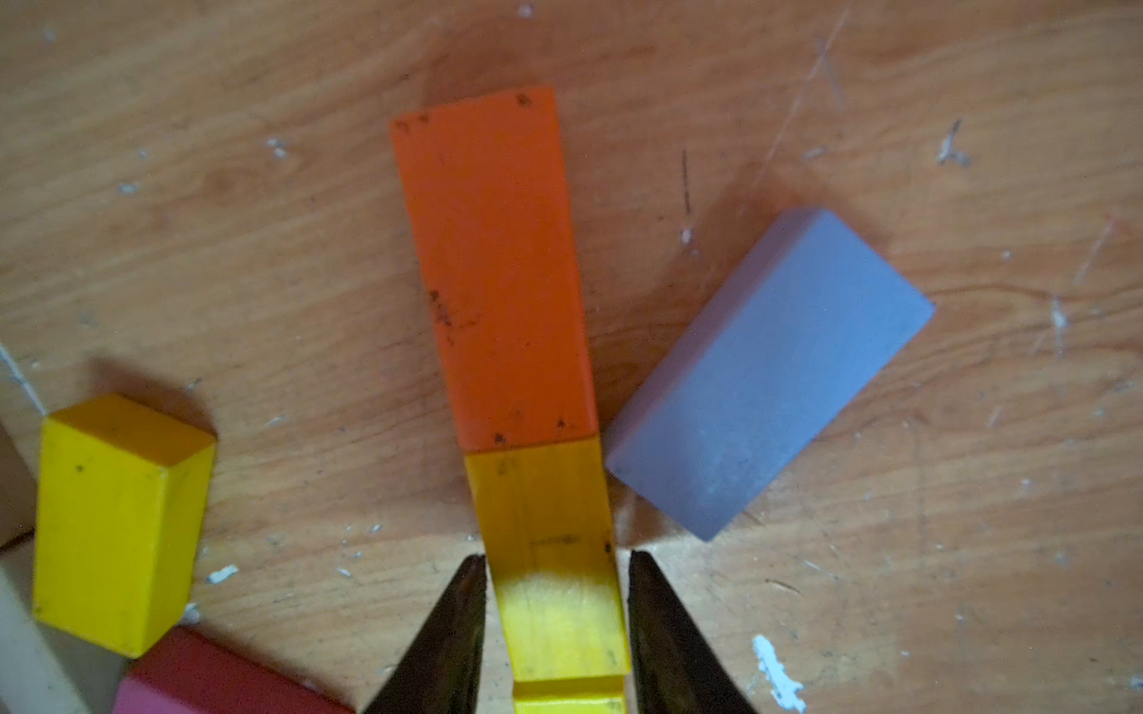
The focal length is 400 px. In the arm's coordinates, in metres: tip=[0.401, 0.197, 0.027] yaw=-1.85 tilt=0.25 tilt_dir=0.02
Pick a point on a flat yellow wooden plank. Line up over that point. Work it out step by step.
Flat yellow wooden plank: pixel (545, 513)
Going straight down, the gripper lands at: (562, 576)
Offset right in the image ≈ -0.003 m
Offset up in the image ≈ 0.019 m
Image right, in the arm's axes = (cos(yaw), sin(yaw)) = (cos(-1.85), sin(-1.85)) = (-0.276, -0.961)
Image up, in the arm's axes = (-sin(yaw), cos(yaw)) = (0.961, -0.276)
Move = offset right * image right + offset up * image up = -0.003 * (-0.276, -0.961) + 0.019 * (0.961, -0.276) = (0.019, -0.002) m
Target = tip + move = (0.401, 0.197) + (0.019, -0.002) = (0.420, 0.195) m
Length of the move = sqrt(0.019^2 + (-0.002)^2) = 0.019 m
Lined up before moving (within 0.02 m)? 0.019 < 0.02, so yes
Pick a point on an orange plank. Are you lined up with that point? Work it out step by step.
Orange plank: pixel (495, 266)
Going straight down, the gripper lands at: (562, 576)
Offset right in the image ≈ -0.012 m
Offset up in the image ≈ 0.067 m
Image right, in the arm's axes = (cos(yaw), sin(yaw)) = (cos(-1.85), sin(-1.85)) = (-0.276, -0.961)
Image up, in the arm's axes = (-sin(yaw), cos(yaw)) = (0.961, -0.276)
Move = offset right * image right + offset up * image up = -0.012 * (-0.276, -0.961) + 0.067 * (0.961, -0.276) = (0.068, -0.007) m
Target = tip + move = (0.401, 0.197) + (0.068, -0.007) = (0.469, 0.190) m
Length of the move = sqrt(0.068^2 + (-0.007)^2) = 0.068 m
Lined up (within 0.02 m)? 0.068 >= 0.02, so no
